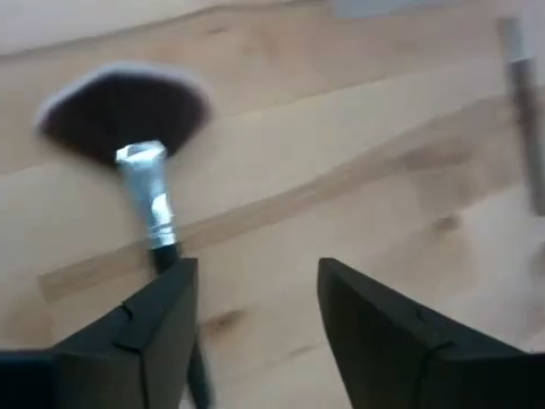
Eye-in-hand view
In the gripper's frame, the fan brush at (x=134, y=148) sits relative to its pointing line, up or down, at 2.5cm up.
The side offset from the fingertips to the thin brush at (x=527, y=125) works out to 19.2cm to the right.
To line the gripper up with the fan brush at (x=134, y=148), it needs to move 5.1cm to the left.
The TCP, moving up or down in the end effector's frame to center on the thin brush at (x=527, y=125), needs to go 2.4cm up.
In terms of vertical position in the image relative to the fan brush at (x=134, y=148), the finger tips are further down.
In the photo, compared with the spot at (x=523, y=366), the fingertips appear higher.
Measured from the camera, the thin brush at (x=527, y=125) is 24.7cm away.
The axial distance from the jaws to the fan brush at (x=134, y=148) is 6.2cm.
